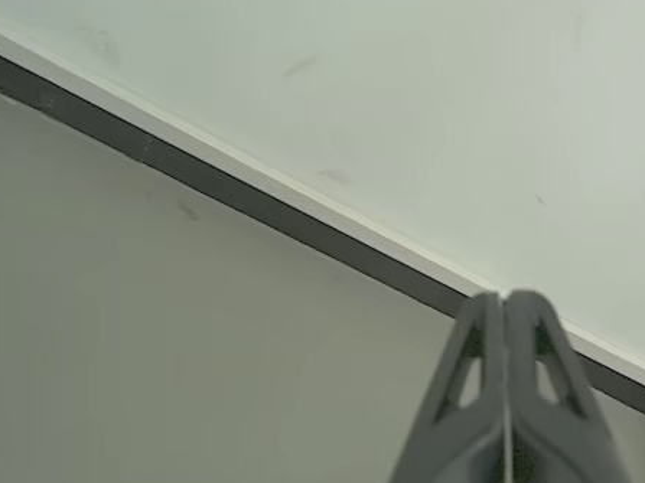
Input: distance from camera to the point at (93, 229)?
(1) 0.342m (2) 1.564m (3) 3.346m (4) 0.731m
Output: 4
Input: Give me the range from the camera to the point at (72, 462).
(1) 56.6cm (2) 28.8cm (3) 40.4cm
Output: 1
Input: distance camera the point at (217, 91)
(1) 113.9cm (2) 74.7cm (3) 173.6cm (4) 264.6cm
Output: 2
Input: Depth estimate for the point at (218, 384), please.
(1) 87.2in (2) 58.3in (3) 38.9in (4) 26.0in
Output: 4
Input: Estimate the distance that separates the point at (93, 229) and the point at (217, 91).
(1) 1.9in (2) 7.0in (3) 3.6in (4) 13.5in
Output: 2
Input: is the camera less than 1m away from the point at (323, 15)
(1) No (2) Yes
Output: 2
